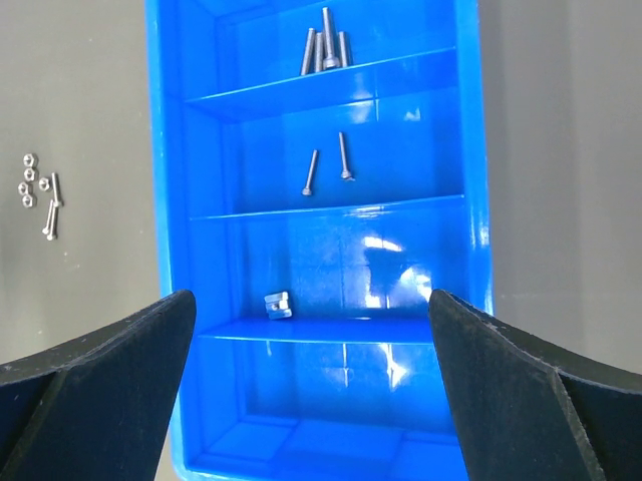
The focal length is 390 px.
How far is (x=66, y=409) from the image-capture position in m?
0.072

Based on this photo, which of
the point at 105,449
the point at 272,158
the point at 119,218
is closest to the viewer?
the point at 105,449

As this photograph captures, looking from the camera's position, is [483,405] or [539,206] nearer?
[483,405]

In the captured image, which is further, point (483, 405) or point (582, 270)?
point (582, 270)

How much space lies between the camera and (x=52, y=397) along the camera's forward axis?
6.8 centimetres

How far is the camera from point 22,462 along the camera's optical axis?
6.3 centimetres

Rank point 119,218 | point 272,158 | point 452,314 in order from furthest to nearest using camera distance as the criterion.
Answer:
point 119,218
point 272,158
point 452,314

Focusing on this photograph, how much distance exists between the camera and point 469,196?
0.192 meters

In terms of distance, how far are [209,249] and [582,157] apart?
0.259 m

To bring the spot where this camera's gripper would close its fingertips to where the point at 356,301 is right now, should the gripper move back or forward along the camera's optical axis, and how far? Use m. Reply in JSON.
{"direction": "forward", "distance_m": 0.147}

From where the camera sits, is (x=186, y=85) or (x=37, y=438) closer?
(x=37, y=438)

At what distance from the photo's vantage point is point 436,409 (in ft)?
0.913

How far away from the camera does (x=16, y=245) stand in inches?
16.52

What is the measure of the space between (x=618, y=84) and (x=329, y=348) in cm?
26.1

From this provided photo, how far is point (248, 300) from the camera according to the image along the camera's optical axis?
1.065ft

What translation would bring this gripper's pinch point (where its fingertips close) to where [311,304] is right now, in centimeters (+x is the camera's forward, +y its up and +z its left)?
(15.9, -2.7, 0.4)

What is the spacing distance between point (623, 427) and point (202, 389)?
0.868 feet

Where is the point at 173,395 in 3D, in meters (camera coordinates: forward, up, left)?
(0.126, -0.049, 0.048)

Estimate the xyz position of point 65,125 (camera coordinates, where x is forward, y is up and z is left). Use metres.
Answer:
(0.392, 0.119, 0.258)

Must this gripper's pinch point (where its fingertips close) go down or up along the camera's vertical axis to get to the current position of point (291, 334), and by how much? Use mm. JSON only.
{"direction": "down", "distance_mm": 41}

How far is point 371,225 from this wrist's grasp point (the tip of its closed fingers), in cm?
15.1

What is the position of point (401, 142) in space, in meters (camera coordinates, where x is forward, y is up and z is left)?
(0.281, 0.072, -0.058)

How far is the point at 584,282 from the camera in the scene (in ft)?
0.819

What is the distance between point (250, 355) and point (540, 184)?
0.825 feet

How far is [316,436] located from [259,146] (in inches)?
8.93

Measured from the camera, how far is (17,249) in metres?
0.419

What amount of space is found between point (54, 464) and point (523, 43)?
0.313m
